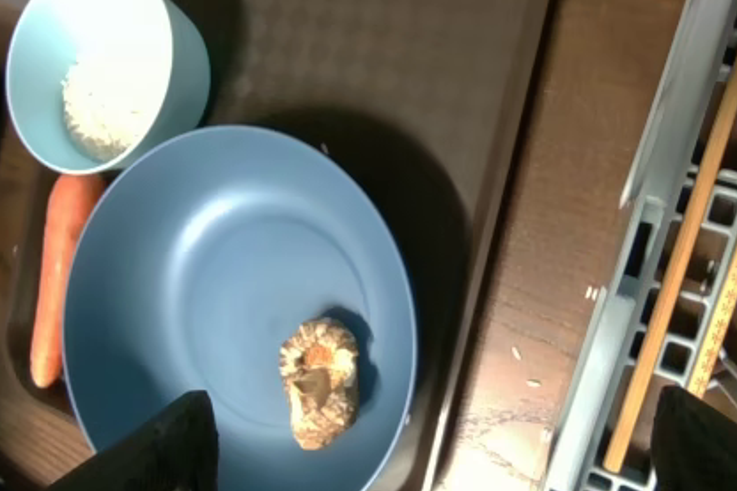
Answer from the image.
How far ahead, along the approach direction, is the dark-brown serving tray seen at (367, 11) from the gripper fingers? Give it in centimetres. 26.0 centimetres from the fingertips.
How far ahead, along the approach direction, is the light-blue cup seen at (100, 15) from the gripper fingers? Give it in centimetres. 28.7 centimetres from the fingertips.
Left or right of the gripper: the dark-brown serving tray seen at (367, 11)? Left.
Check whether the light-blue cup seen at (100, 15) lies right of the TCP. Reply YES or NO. NO
